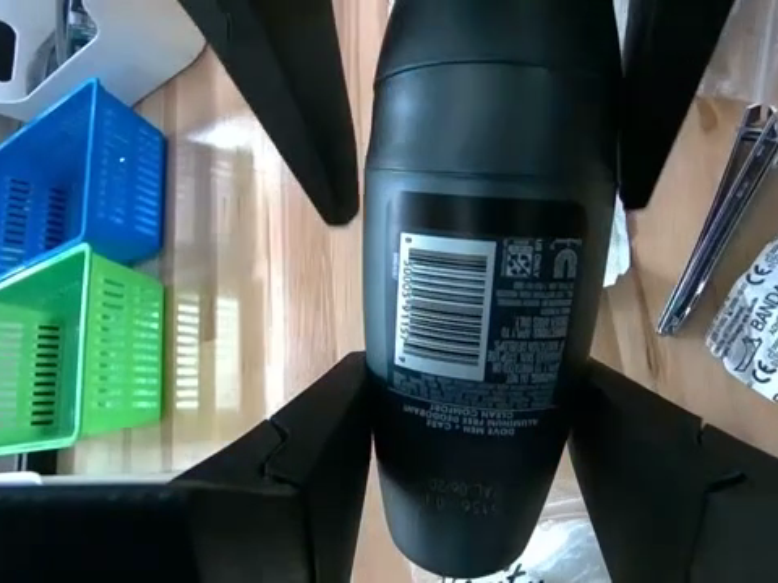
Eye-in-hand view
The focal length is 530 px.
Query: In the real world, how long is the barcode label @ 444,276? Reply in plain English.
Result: Lengthwise, the barcode label @ 444,276 comes in at around 22 mm.
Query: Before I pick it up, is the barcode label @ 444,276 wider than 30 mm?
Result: no
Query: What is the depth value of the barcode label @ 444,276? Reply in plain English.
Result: The z-distance from the camera to the barcode label @ 444,276 is 81 mm.
